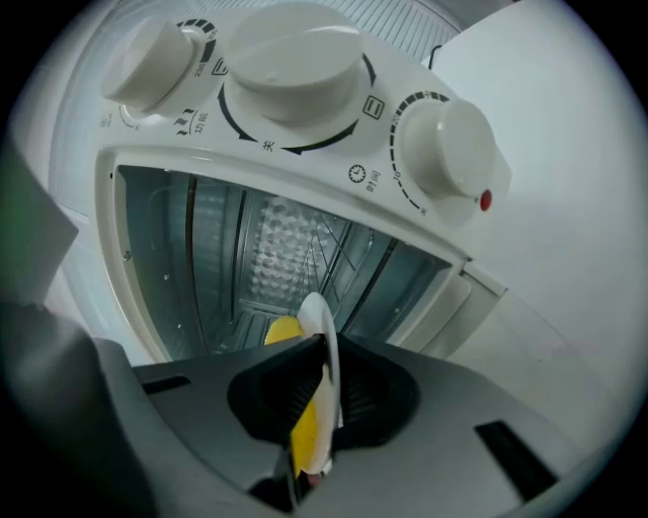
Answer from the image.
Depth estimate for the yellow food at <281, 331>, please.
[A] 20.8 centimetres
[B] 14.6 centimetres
[B]
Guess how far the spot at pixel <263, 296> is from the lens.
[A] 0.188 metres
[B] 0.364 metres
[B]
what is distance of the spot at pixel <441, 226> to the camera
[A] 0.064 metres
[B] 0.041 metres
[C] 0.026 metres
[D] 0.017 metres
[A]
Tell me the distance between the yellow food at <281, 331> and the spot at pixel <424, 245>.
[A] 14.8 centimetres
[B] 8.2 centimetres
[A]
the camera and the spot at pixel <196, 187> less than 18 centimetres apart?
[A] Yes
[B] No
[A]
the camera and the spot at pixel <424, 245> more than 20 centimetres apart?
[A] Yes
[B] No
[B]
